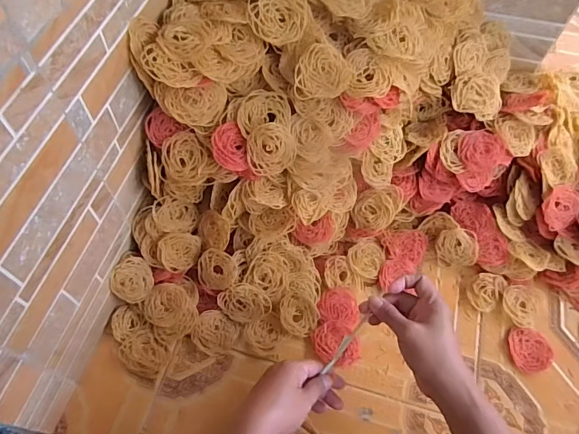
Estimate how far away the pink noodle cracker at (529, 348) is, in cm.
56.8
